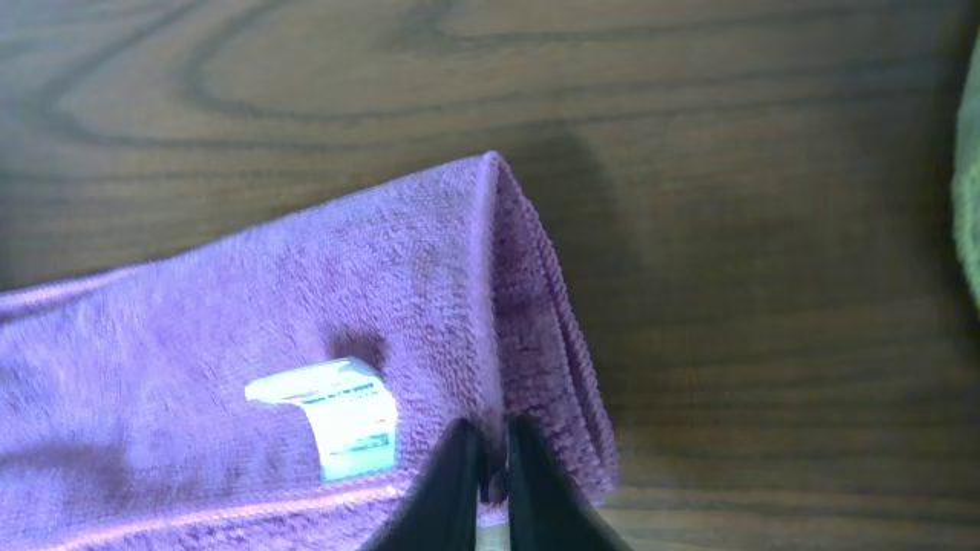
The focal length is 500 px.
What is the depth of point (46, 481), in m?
0.173
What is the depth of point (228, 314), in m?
0.162
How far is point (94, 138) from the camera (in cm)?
22.2
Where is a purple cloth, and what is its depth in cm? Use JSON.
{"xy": [189, 331], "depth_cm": 16.7}
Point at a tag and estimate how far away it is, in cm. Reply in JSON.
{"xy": [339, 391], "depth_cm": 14.0}
